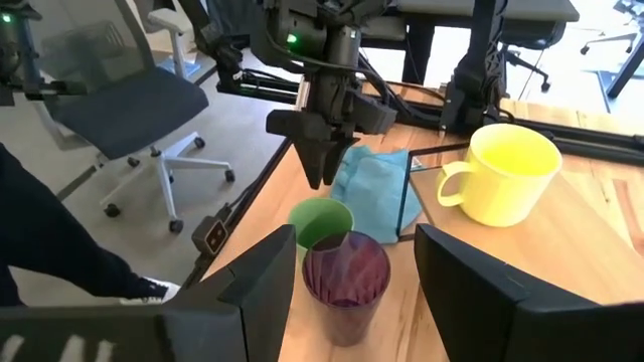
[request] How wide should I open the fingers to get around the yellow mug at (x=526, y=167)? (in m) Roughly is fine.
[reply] 0.09 m
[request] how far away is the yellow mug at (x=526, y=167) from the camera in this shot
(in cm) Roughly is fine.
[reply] 37 cm
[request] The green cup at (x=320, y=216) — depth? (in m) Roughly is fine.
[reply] 0.45 m
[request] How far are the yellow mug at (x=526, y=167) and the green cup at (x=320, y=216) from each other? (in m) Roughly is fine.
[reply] 0.26 m
